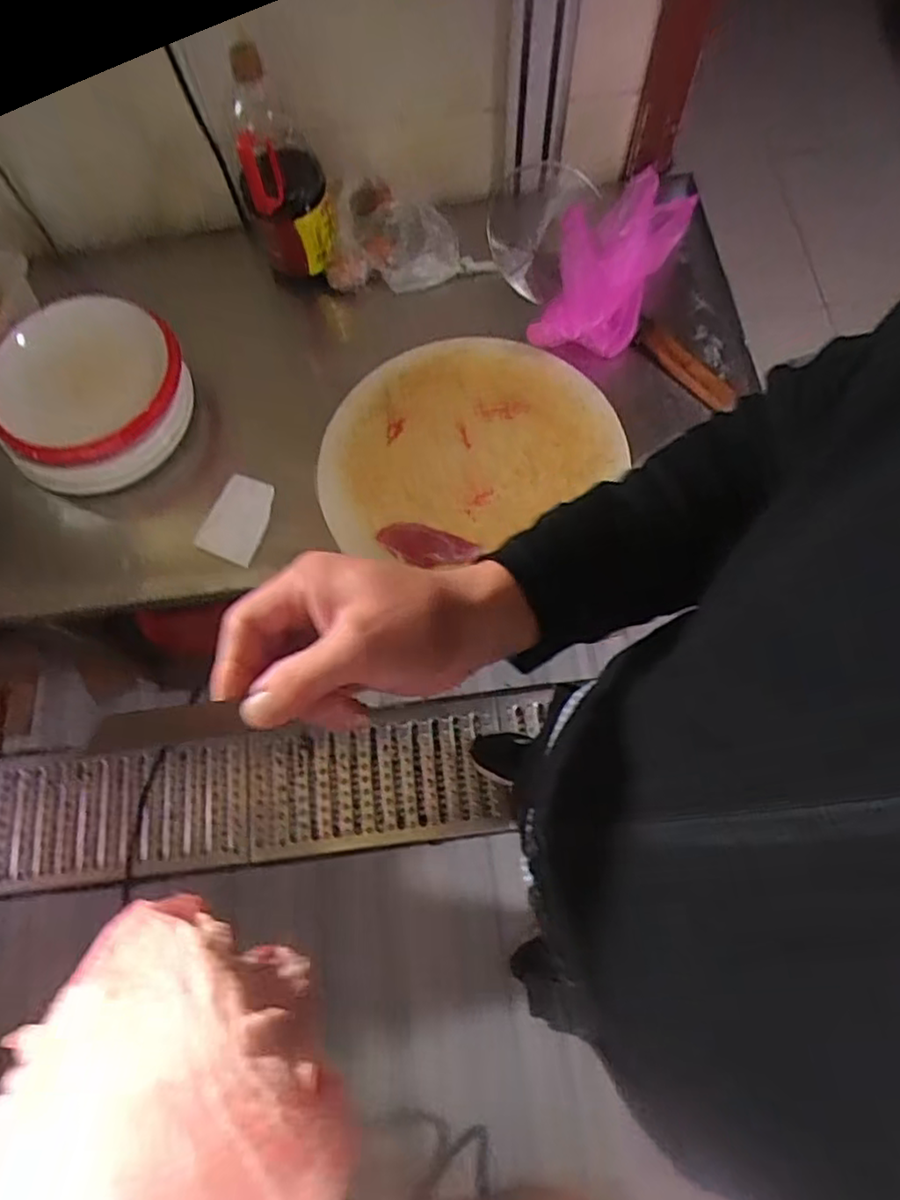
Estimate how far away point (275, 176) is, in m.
0.80
